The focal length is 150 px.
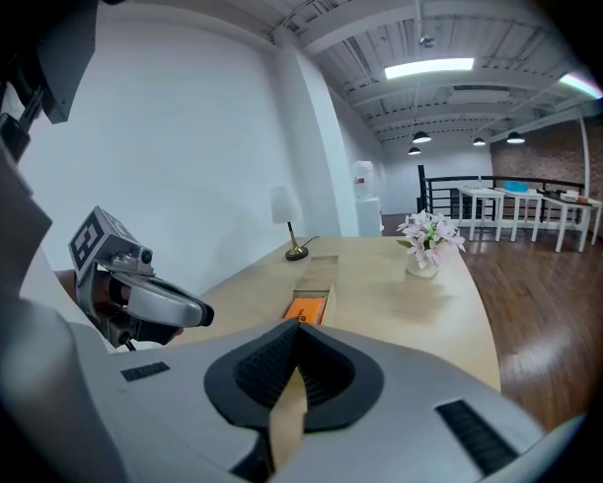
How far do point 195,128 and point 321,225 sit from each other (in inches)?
45.49

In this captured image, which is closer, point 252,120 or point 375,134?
point 252,120

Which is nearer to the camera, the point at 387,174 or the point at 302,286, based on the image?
the point at 302,286

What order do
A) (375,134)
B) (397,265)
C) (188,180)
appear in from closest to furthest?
(397,265), (188,180), (375,134)

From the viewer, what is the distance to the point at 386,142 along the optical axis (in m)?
4.34

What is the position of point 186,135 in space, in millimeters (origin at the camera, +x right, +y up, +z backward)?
(-574, 531, -538)

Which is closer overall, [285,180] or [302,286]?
[302,286]

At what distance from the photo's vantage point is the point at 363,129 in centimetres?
334.8

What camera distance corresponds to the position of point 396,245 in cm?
64.7

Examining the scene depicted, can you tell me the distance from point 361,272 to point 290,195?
464 mm

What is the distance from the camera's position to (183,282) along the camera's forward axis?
570mm

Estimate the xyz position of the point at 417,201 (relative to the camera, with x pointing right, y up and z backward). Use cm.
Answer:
(369.8, 129.8, -395.3)

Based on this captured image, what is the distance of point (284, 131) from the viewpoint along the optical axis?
107.7cm

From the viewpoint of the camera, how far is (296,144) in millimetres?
1171

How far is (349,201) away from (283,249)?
900 mm

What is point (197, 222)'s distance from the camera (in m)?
0.63

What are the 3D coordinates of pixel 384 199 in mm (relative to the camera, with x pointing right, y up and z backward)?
(2742, 1412, -4472)

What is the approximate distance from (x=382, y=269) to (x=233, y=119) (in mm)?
1149

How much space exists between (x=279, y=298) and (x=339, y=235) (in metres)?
0.93

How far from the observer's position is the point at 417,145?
3.76 m

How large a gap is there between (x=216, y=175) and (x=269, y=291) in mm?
655

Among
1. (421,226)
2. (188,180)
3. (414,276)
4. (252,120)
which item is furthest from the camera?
(252,120)

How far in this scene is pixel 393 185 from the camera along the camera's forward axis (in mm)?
4610
